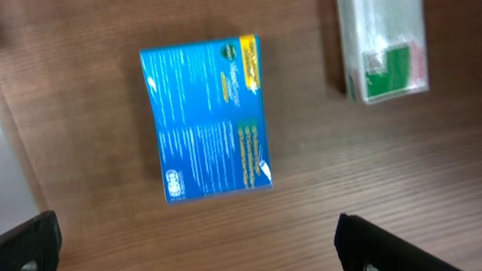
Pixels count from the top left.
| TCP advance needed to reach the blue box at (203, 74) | 11.8 centimeters |
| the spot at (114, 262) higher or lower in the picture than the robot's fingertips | lower |
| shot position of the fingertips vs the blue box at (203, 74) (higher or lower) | lower |
